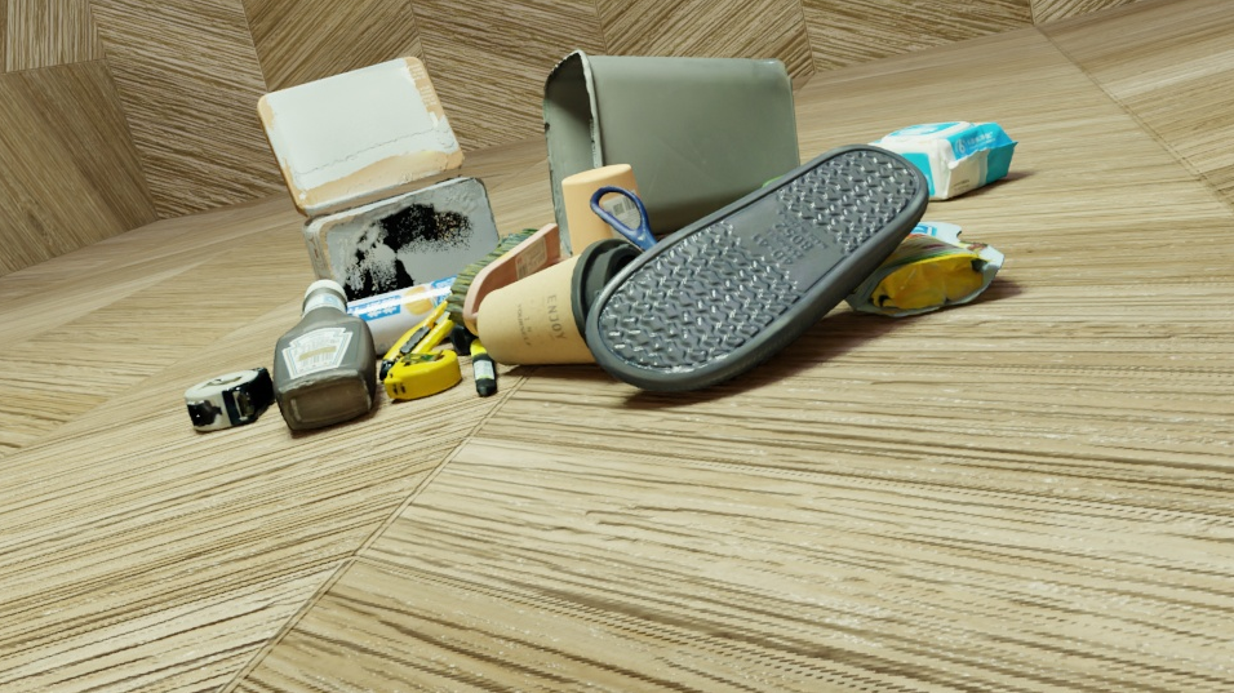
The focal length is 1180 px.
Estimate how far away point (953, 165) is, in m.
1.136
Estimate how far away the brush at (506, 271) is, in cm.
99.3
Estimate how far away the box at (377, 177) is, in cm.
115.9
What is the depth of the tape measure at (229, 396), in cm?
98.0
